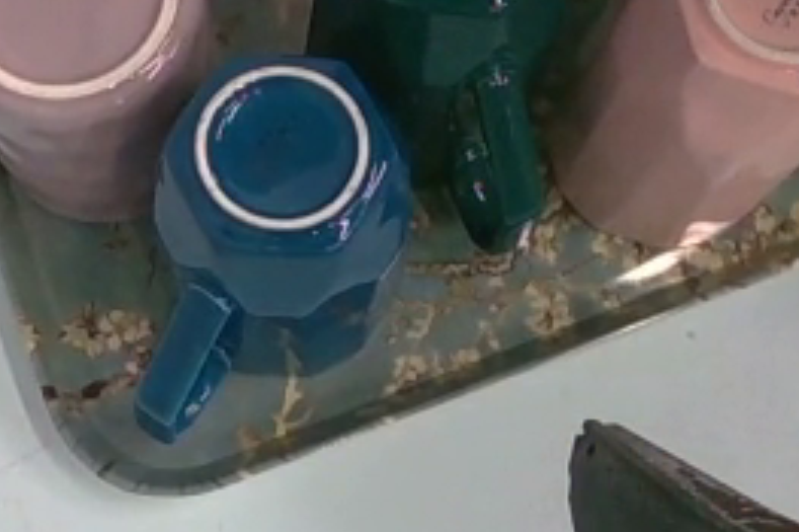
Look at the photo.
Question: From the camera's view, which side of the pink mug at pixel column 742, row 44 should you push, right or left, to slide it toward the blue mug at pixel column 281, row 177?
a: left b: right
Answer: b

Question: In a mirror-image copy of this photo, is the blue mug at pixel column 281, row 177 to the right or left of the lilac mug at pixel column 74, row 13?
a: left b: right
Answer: a

